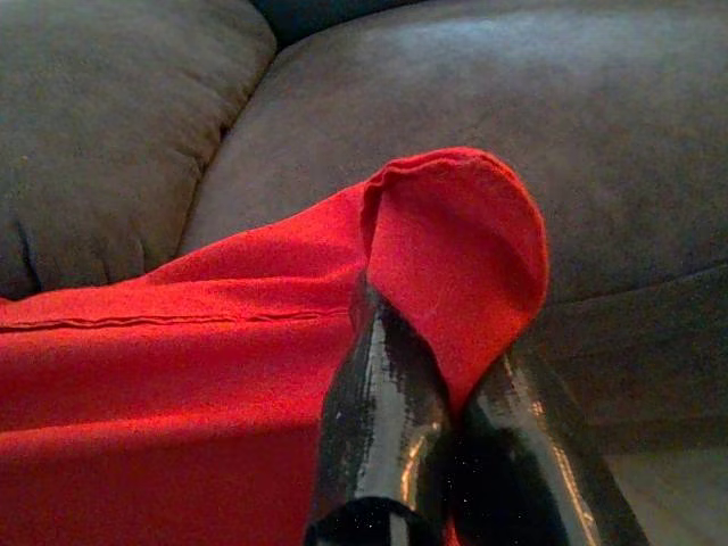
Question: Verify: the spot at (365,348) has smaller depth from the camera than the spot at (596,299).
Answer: Yep.

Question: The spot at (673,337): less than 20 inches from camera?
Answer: Yep.

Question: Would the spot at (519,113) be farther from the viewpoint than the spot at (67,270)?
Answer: Yep.

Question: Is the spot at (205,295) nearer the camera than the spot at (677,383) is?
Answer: Yep.

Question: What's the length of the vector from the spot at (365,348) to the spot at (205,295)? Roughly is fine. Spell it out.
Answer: Three inches.

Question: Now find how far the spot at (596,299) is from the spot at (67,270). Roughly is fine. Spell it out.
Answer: Twelve inches.

